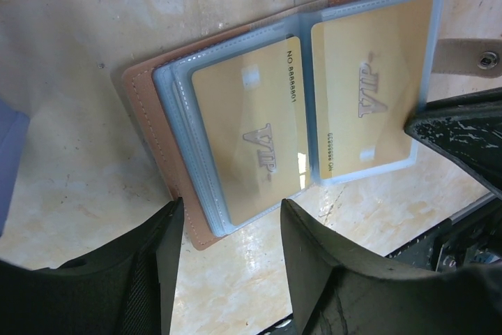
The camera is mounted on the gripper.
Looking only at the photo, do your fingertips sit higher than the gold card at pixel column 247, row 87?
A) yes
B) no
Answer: B)
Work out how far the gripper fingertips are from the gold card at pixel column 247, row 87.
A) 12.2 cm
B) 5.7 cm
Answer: B)
